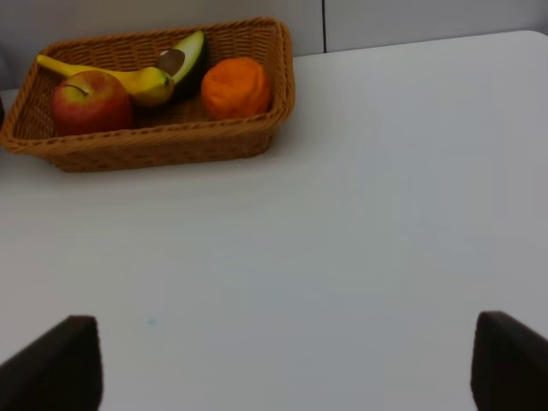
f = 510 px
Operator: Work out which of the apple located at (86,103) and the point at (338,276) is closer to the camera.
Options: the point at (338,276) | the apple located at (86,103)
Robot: the point at (338,276)
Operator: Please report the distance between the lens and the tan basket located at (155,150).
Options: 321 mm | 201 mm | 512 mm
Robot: 512 mm
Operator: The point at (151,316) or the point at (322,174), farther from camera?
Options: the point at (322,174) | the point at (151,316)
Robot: the point at (322,174)
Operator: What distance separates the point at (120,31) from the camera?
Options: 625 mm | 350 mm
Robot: 625 mm
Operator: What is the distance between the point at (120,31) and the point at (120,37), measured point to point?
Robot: 27 mm.
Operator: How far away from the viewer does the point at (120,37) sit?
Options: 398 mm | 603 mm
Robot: 603 mm
